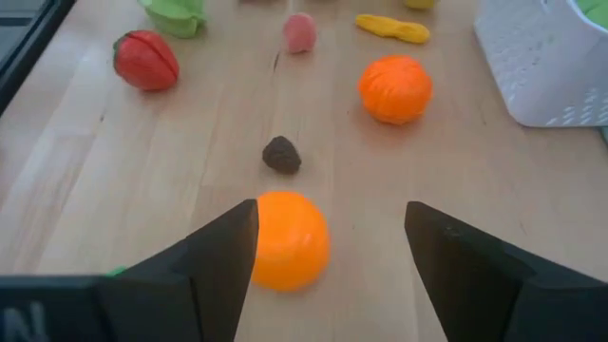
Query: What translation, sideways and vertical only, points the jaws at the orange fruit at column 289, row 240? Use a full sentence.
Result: Aligning the claw with the orange fruit at column 289, row 240 in the end effector's frame takes 0.7 in to the left and 1.2 in down.
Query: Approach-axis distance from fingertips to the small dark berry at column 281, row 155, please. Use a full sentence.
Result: The axial distance from the jaws to the small dark berry at column 281, row 155 is 4.0 in.
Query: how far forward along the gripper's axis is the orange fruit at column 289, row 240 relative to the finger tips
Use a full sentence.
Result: Along where the gripper points, the separation between its tips and the orange fruit at column 289, row 240 is 1.2 in.
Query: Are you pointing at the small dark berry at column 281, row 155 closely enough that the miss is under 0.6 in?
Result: No
